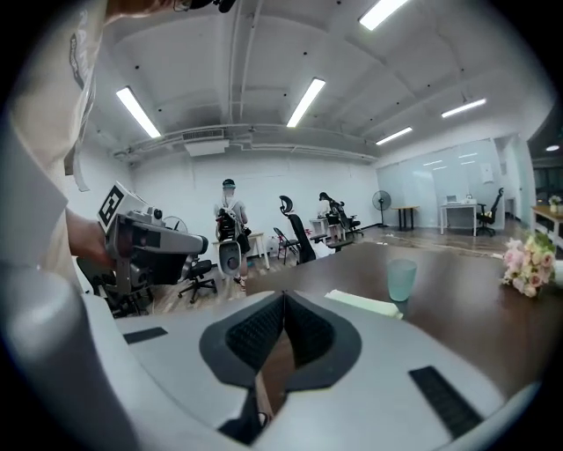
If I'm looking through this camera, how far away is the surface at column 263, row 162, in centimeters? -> 354.8 centimeters
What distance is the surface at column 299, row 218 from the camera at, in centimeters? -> 120.9 centimeters
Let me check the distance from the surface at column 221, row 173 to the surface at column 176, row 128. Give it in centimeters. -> 167.2 centimeters
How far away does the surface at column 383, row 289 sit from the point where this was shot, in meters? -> 0.336 meters
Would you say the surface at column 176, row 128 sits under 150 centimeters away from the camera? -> No
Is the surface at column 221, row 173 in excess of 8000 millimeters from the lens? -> No
